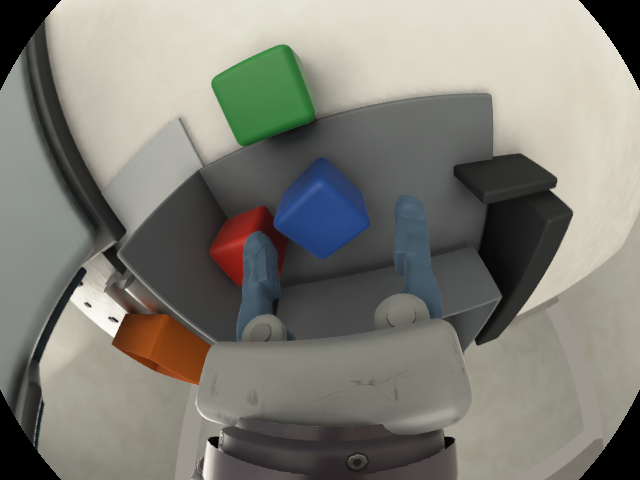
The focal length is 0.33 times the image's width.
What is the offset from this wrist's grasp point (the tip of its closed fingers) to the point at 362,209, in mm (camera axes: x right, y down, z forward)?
(23, -14, 22)

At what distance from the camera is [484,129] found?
0.130 meters

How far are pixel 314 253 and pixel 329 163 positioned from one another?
0.070m

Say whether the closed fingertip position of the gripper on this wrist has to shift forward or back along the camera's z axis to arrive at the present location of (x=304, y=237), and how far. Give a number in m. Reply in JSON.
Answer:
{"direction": "forward", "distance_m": 0.027}

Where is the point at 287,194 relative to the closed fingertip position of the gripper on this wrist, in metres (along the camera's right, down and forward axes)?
(-0.032, -0.028, 0.038)

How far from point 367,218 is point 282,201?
6.6 centimetres

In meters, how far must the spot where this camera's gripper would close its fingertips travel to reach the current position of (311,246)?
0.037

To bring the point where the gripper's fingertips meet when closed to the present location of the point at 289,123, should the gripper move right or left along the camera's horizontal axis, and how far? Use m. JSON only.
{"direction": "left", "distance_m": 0.024}

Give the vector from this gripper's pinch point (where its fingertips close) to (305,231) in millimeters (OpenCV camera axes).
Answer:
(-17, 1, 24)

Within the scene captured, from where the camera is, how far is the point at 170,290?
0.117 metres

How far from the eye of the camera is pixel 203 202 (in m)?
0.170

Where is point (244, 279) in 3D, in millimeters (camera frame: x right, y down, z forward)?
(-38, 20, 101)

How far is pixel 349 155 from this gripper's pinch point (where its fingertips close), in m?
0.073

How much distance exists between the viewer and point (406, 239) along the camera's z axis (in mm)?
85

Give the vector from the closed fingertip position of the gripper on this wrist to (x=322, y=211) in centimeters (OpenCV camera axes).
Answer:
(-0.5, -1.1, 1.3)

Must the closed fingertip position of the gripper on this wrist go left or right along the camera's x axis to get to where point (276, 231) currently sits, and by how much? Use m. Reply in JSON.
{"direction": "left", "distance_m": 0.047}

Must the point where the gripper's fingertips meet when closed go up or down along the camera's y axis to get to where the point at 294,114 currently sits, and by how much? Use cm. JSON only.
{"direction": "up", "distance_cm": 6.2}

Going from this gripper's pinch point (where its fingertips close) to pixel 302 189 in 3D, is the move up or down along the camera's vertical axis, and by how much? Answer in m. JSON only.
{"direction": "up", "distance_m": 0.025}

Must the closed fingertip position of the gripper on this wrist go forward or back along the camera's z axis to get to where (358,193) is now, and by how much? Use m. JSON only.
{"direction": "forward", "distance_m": 0.040}

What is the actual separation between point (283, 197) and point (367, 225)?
0.070 meters
